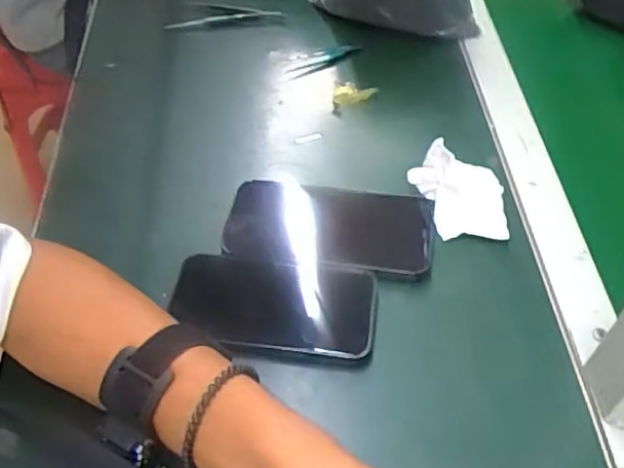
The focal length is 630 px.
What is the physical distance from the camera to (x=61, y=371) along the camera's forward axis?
14.92 inches

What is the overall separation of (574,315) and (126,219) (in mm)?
376

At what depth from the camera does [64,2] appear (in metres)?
0.980

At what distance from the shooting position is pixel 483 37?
26.26 inches

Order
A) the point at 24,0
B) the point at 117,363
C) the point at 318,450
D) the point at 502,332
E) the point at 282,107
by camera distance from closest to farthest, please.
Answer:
the point at 318,450, the point at 117,363, the point at 502,332, the point at 282,107, the point at 24,0

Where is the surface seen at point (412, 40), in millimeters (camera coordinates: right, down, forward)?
(103, -200, 655)

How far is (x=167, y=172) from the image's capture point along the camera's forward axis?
0.577 meters

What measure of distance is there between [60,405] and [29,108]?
90.8 cm

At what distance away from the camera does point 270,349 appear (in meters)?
0.436

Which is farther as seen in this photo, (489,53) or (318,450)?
(489,53)

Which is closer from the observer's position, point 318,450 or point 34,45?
point 318,450

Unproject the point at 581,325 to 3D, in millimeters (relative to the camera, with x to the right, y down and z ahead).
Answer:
(192, 65, 452)

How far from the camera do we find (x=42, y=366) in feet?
1.266

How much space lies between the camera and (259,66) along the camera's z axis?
25.56 inches

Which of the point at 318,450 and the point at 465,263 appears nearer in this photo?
the point at 318,450

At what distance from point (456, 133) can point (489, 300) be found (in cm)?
17.1

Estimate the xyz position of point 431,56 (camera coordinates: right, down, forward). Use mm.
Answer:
(118, -175, 628)

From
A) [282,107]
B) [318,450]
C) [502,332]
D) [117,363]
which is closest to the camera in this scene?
[318,450]

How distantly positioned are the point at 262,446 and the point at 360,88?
1.326ft

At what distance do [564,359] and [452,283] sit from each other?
0.094 metres

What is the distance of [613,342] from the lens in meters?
0.397

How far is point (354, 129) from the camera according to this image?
0.587 meters

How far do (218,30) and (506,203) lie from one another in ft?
1.227
